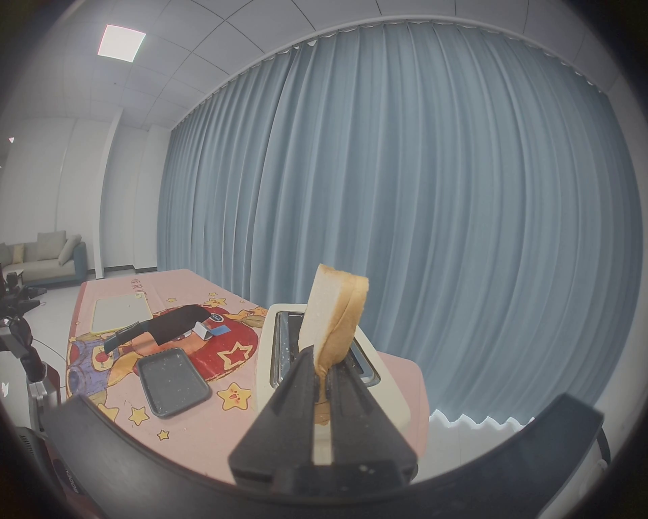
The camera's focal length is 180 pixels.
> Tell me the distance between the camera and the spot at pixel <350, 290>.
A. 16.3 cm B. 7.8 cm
B
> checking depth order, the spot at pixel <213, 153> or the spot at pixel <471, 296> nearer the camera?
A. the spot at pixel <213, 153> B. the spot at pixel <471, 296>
B
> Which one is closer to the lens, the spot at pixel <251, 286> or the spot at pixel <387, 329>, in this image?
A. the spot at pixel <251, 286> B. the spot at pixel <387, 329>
B
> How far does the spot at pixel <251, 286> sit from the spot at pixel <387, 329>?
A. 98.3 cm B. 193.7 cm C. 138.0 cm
A
